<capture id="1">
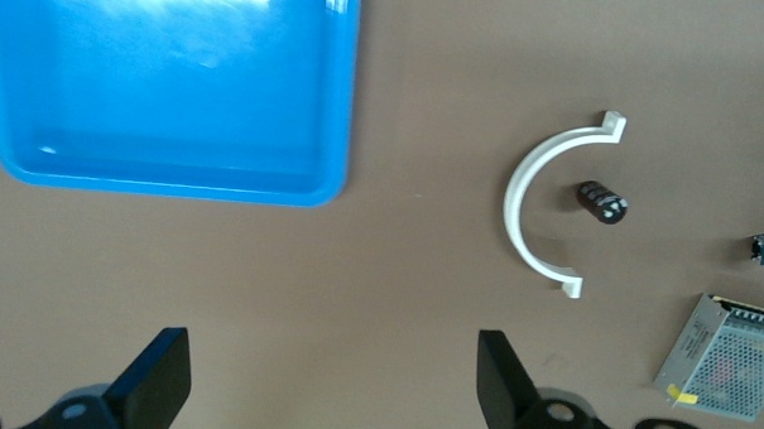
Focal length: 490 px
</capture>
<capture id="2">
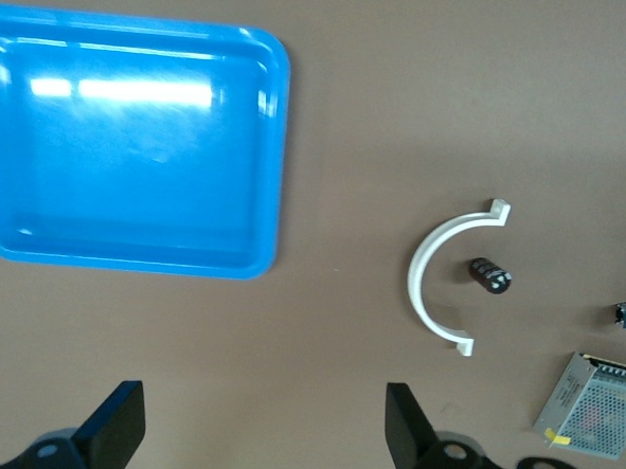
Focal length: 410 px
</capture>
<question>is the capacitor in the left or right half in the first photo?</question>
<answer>right</answer>
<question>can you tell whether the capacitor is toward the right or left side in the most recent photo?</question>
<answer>right</answer>
